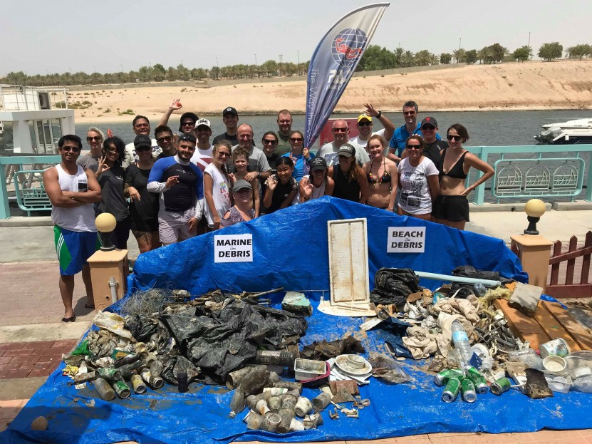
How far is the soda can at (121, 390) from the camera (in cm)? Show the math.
Edges: (117, 380), (126, 398)
Real span: about 15.7 cm
Span in the image = sqrt((126 - 117)^2 + (398 - 380)^2) = 20 px
Focal length: about 490 px
Distance = focal length * real span / span in the image = 490 * 15.7 / 20 = 384.6 cm
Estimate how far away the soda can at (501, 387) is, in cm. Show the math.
Edges: (491, 391), (510, 380)
Real span: about 17.5 cm
Span in the image = sqrt((510 - 491)^2 + (391 - 380)^2) = 22 px
Distance = focal length * real span / span in the image = 490 * 17.5 / 22 = 389.8 cm
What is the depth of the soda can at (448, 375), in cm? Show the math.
Edges: (433, 380), (463, 373)
Real span: about 24.7 cm
Span in the image = sqrt((463 - 433)^2 + (380 - 373)^2) = 31 px
Distance = focal length * real span / span in the image = 490 * 24.7 / 31 = 390.4 cm
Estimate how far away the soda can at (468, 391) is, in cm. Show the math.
Edges: (466, 378), (470, 403)
Real span: about 19.5 cm
Span in the image = sqrt((470 - 466)^2 + (403 - 378)^2) = 25 px
Distance = focal length * real span / span in the image = 490 * 19.5 / 25 = 382.2 cm
